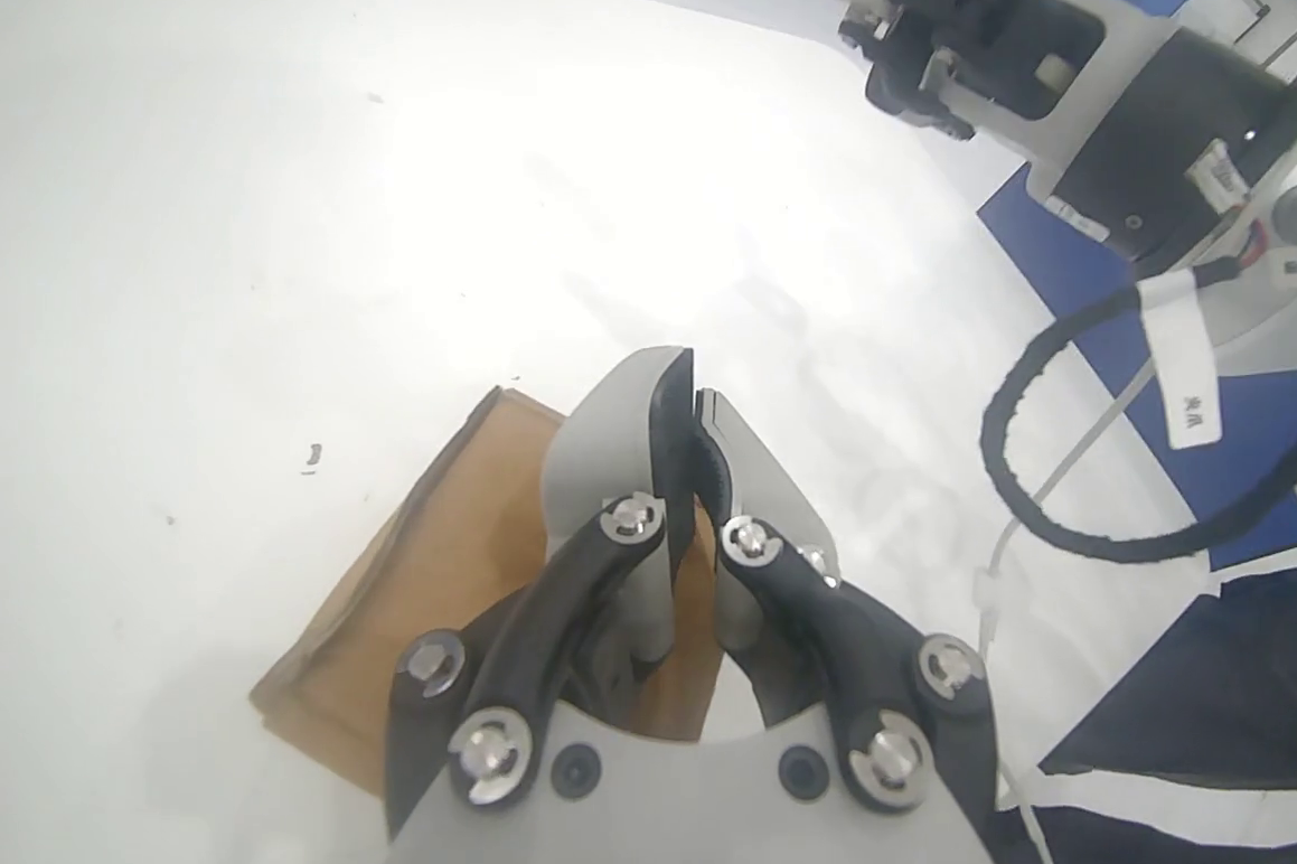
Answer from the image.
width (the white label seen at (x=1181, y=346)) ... 0.5 in
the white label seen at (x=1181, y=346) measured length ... 1.5 in
